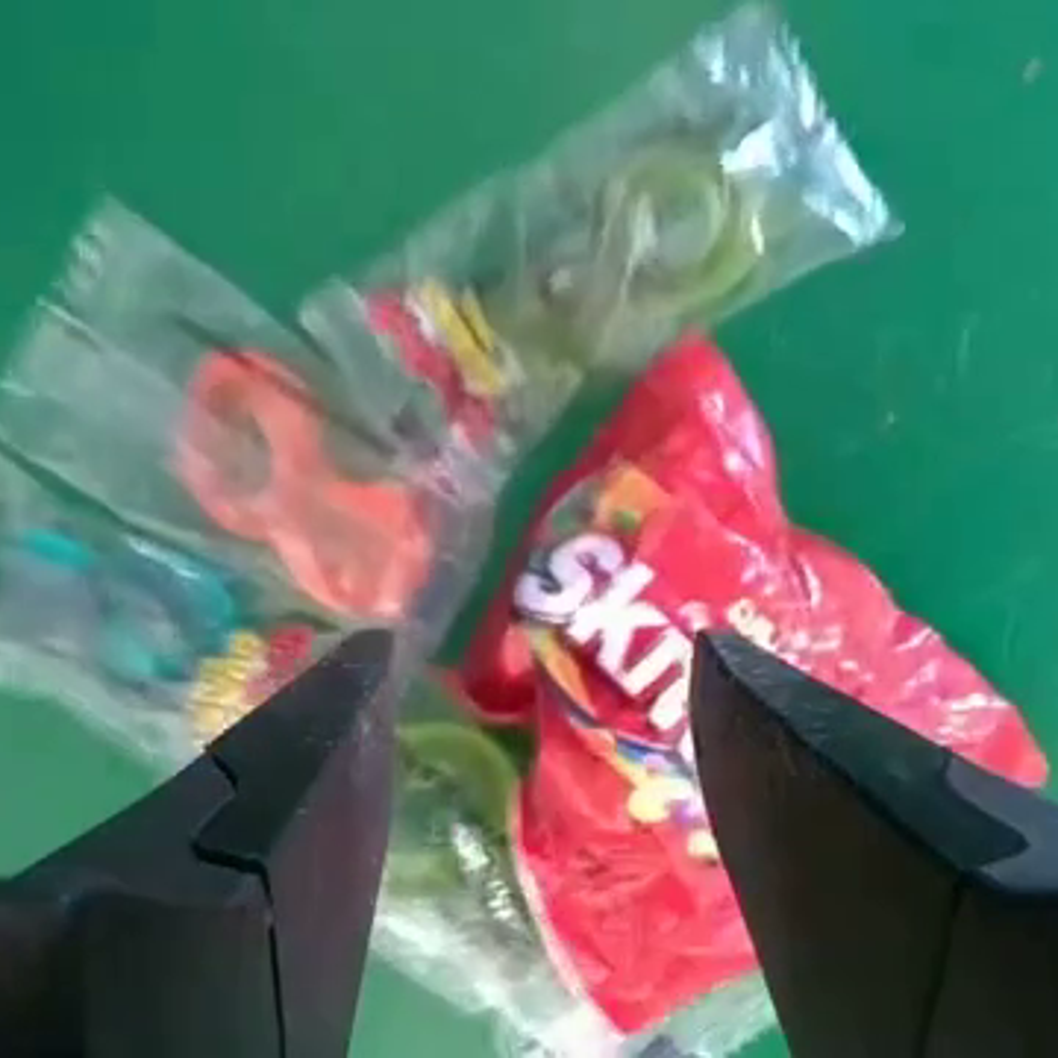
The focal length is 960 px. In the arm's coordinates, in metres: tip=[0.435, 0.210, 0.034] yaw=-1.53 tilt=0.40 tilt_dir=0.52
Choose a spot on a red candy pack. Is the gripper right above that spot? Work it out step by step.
Red candy pack: pixel (615, 839)
Going straight down, the gripper lands at: (582, 670)
Offset right in the image ~ 0.004 m
Offset up in the image ~ -0.023 m
Image right, in the arm's axes = (cos(yaw), sin(yaw)) = (cos(-1.53), sin(-1.53)) = (0.041, -0.999)
Image up, in the arm's axes = (-sin(yaw), cos(yaw)) = (0.999, 0.041)
Move = offset right * image right + offset up * image up = 0.004 * (0.041, -0.999) + (-0.023) * (0.999, 0.041) = (-0.023, -0.005) m
New position = tip + move = (0.435, 0.210) + (-0.023, -0.005) = (0.412, 0.205) m
Length of the move = sqrt((-0.023)**2 + (-0.005)**2) = 0.024 m
Lined up (within 0.02 m)? 0.024 >= 0.02, so no
